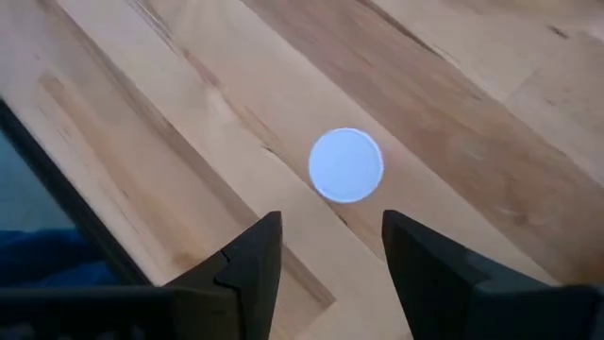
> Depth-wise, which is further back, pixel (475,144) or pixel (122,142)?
pixel (122,142)
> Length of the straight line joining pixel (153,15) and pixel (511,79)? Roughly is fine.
22cm
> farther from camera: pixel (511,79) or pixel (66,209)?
pixel (66,209)
